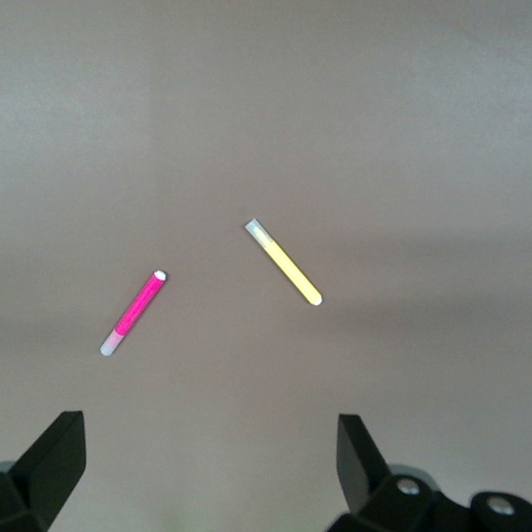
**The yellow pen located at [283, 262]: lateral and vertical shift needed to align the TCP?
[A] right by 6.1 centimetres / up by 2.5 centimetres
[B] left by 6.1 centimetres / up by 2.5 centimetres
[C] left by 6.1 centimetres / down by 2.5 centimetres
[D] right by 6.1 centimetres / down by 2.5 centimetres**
[A] right by 6.1 centimetres / up by 2.5 centimetres

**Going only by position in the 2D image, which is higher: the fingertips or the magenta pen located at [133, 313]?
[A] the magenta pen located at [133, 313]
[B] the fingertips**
[A] the magenta pen located at [133, 313]

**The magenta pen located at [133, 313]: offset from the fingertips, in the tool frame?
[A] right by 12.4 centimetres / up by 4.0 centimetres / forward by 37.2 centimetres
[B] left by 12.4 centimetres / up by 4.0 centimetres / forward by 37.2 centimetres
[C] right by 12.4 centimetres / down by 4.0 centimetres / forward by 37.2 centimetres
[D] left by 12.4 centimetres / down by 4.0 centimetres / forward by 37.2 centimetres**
[D] left by 12.4 centimetres / down by 4.0 centimetres / forward by 37.2 centimetres

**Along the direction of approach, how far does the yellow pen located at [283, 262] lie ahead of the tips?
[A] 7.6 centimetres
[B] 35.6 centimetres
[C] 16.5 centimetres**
[B] 35.6 centimetres

